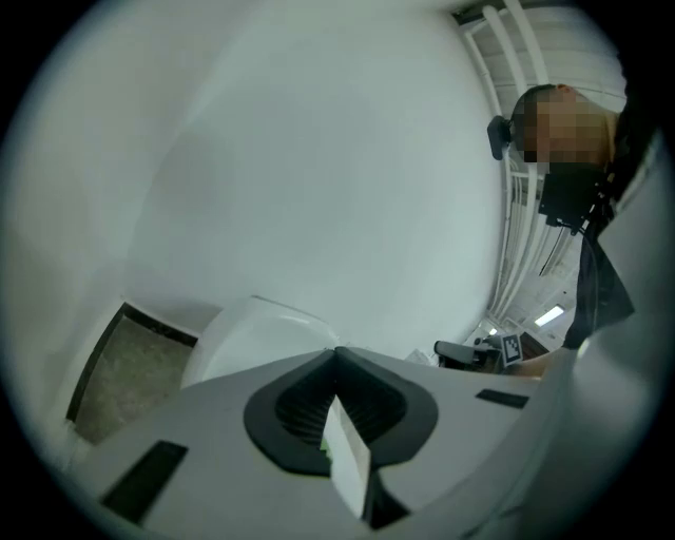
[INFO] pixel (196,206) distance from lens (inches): 14.9
